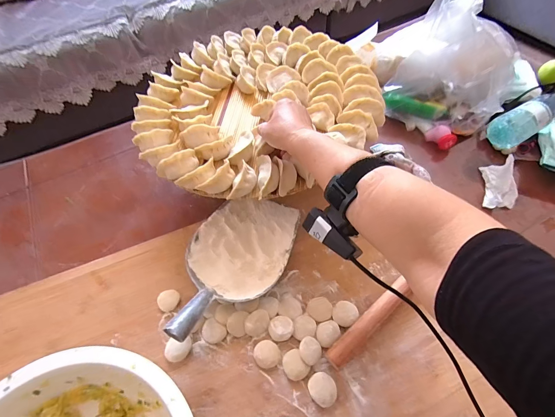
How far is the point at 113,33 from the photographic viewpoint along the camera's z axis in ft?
3.540

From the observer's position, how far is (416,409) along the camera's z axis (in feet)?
1.235

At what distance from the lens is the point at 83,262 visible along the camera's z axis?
1.745 ft

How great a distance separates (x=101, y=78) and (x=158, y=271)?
0.993 meters

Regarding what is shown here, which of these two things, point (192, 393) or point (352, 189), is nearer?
point (352, 189)

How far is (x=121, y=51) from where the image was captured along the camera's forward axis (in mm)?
1104

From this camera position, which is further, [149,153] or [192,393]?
[149,153]

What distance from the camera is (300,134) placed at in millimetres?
357

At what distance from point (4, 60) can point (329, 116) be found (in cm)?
116.3

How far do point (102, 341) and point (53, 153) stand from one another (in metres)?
0.479

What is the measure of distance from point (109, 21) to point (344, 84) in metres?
1.022

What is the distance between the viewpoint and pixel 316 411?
38.0 centimetres

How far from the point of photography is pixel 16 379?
33.4 cm

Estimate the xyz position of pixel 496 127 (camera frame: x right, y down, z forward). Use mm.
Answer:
(440, -163, 606)

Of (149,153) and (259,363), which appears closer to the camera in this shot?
(259,363)

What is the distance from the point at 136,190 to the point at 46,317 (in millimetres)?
266

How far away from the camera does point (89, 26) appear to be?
1.083 meters

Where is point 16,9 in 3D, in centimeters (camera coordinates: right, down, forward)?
(-101.0, -76.9, 116.8)

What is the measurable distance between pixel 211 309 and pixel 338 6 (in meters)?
1.543

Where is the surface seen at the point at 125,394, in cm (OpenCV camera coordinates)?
(-18.5, 22.7, 36.7)

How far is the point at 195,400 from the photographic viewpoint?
1.302ft

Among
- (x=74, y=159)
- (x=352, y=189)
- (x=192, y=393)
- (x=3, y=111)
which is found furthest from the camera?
(x=3, y=111)

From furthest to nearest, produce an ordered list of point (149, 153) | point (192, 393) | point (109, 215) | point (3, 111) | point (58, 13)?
point (58, 13) → point (3, 111) → point (109, 215) → point (149, 153) → point (192, 393)
